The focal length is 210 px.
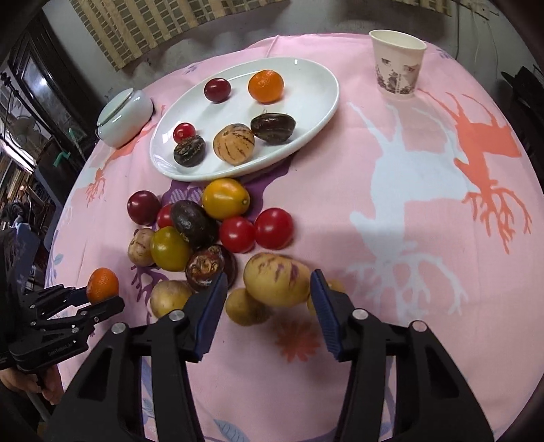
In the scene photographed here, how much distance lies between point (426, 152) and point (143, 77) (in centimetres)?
131.7

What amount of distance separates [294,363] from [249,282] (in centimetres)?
7.3

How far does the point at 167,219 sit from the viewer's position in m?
0.186

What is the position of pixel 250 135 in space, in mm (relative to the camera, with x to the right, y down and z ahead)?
(-19, -82, 186)

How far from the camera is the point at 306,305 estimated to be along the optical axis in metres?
0.144

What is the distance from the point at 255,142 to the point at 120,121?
1.000ft

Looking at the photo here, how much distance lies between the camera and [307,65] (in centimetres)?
23.2

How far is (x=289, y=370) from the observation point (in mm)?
125

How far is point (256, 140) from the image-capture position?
0.214 meters

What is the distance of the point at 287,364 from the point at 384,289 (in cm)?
9.0

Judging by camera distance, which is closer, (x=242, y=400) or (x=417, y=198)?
(x=242, y=400)

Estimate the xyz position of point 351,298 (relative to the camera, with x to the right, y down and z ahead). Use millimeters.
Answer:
(59, 55, 137)

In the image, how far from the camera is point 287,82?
0.833 ft

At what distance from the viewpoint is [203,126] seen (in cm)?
26.4

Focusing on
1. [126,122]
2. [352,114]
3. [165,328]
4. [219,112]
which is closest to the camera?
[165,328]

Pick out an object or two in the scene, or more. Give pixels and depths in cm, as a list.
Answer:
- yellow purple-streaked pepino melon (277, 284): 11.7 cm
- paper cup (397, 65): 15.2 cm

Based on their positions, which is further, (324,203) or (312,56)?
(312,56)

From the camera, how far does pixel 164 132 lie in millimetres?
259
